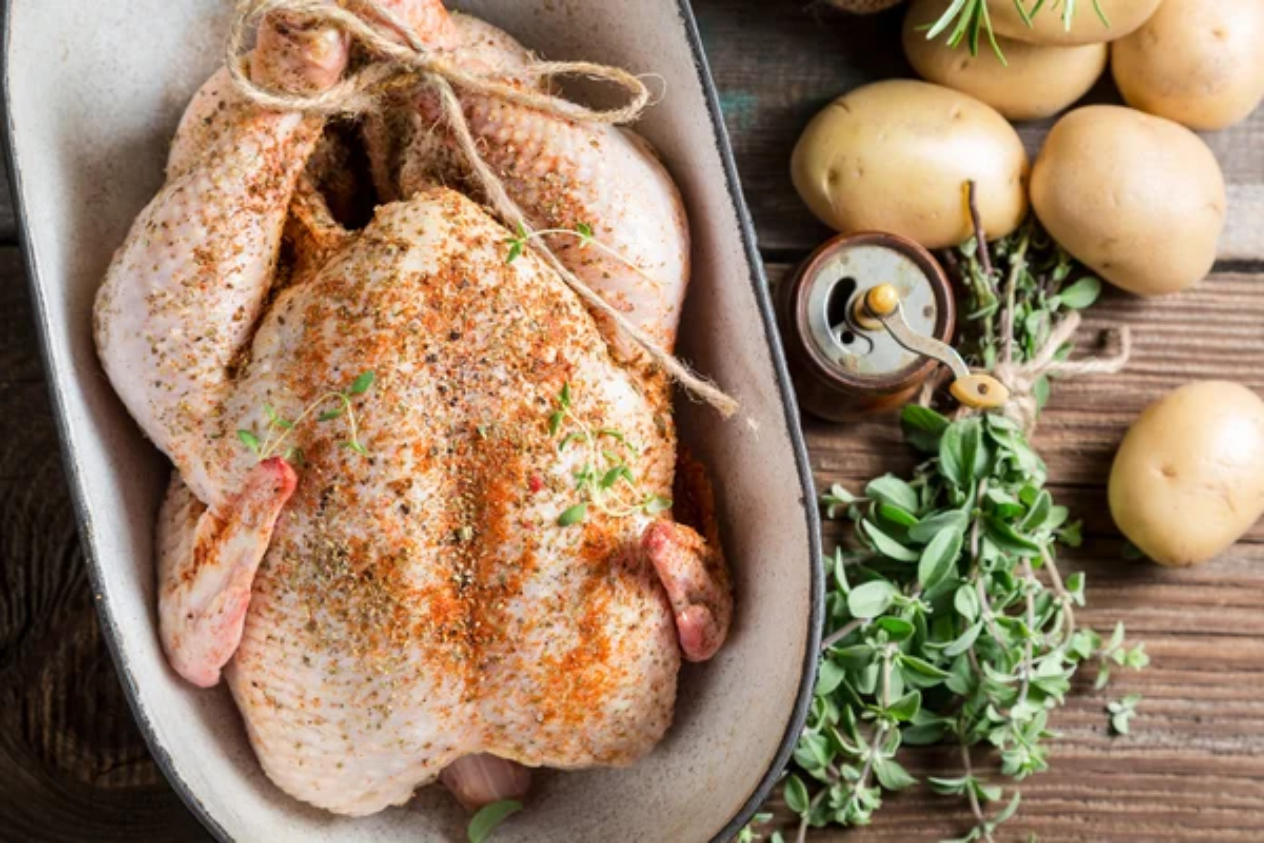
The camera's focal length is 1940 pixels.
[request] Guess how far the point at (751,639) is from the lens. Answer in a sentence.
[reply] Measured from the camera, the point at (751,639) is 64.7 cm away.
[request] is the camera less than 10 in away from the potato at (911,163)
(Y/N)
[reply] N
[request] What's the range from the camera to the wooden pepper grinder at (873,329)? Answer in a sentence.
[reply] The depth of the wooden pepper grinder at (873,329) is 69.1 cm.
